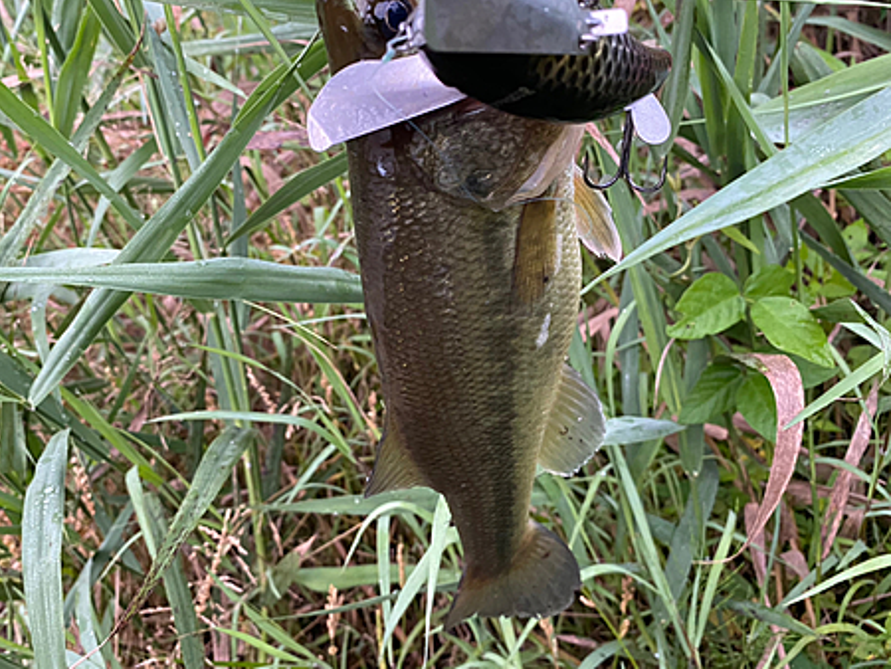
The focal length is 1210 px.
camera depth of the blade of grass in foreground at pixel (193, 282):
0.477m.
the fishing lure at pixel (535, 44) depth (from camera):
0.297m.
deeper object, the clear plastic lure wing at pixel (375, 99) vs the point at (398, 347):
The point at (398, 347).
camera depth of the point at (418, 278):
0.411m.
